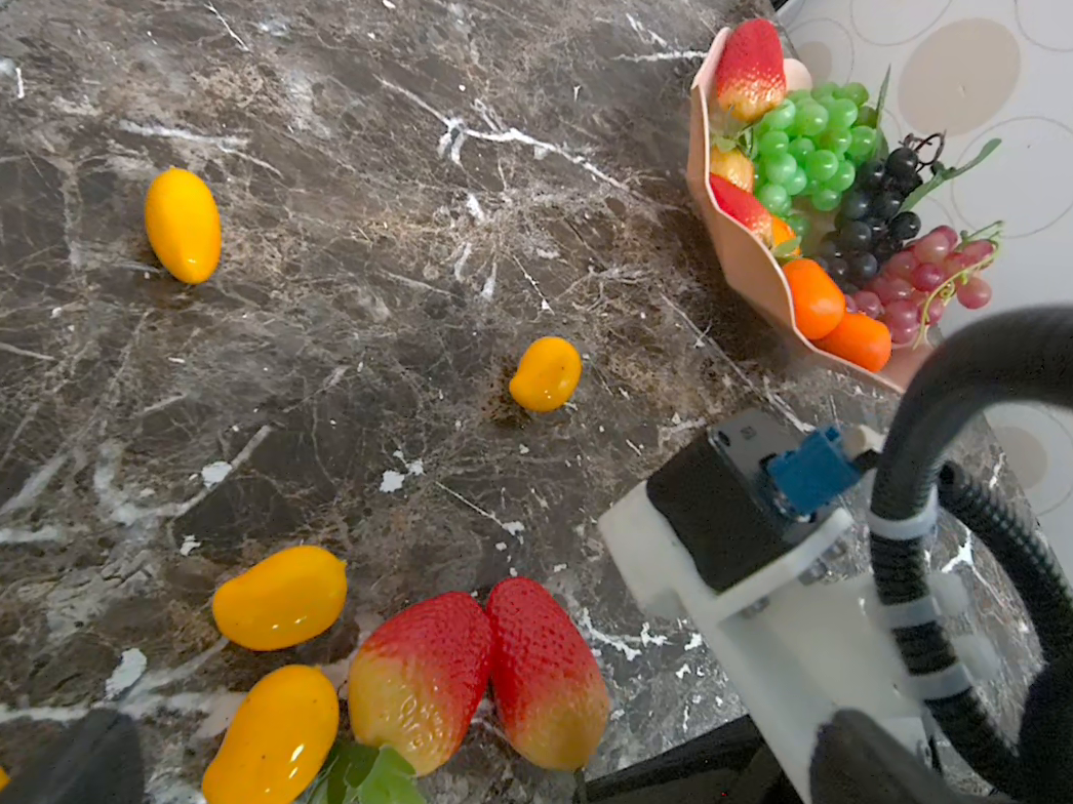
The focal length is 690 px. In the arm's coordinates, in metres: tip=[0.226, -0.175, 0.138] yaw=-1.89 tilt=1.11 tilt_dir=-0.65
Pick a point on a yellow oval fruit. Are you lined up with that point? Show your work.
Yellow oval fruit: pixel (280, 734)
Going straight down, the gripper lands at: (218, 784)
Gap right in the image ≈ 0.012 m
Gap up in the image ≈ 0.010 m
Image right, in the arm's axes = (cos(yaw), sin(yaw)) = (cos(-1.89), sin(-1.89)) = (-0.314, -0.949)
Image up, in the arm's axes = (-sin(yaw), cos(yaw)) = (0.949, -0.314)
Move = gap right × image right + gap up × image up = 0.012 × (-0.314, -0.949) + 0.010 × (0.949, -0.314) = (0.006, -0.015) m
New position = tip + move = (0.226, -0.175) + (0.006, -0.015) = (0.232, -0.190) m
Length of the move = √(0.006² + (-0.015)²) = 0.016 m
Lined up (within 0.02 m)? 0.016 < 0.02, so yes
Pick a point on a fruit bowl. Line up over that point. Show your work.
Fruit bowl: pixel (745, 260)
Going straight down, the gripper lands at: (218, 784)
Gap right in the image ≈ 0.227 m
Gap up in the image ≈ 0.230 m
Image right, in the arm's axes = (cos(yaw), sin(yaw)) = (cos(-1.89), sin(-1.89)) = (-0.314, -0.949)
Image up, in the arm's axes = (-sin(yaw), cos(yaw)) = (0.949, -0.314)
Move = gap right × image right + gap up × image up = 0.227 × (-0.314, -0.949) + 0.230 × (0.949, -0.314) = (0.147, -0.288) m
New position = tip + move = (0.226, -0.175) + (0.147, -0.288) = (0.373, -0.463) m
Length of the move = √(0.147² + (-0.288)²) = 0.323 m
Already lined up (within 0.02 m)? 0.323 ≥ 0.02, so no
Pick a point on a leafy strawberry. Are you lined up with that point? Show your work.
Leafy strawberry: pixel (416, 679)
Going straight down, the gripper lands at: (218, 784)
Gap right in the image ≈ 0.047 m
Gap up in the image ≈ 0.025 m
Image right, in the arm's axes = (cos(yaw), sin(yaw)) = (cos(-1.89), sin(-1.89)) = (-0.314, -0.949)
Image up, in the arm's axes = (-sin(yaw), cos(yaw)) = (0.949, -0.314)
Move = gap right × image right + gap up × image up = 0.047 × (-0.314, -0.949) + 0.025 × (0.949, -0.314) = (0.009, -0.052) m
New position = tip + move = (0.226, -0.175) + (0.009, -0.052) = (0.235, -0.227) m
Length of the move = √(0.009² + (-0.052)²) = 0.053 m
Lined up (within 0.02 m)? 0.053 ≥ 0.02, so no
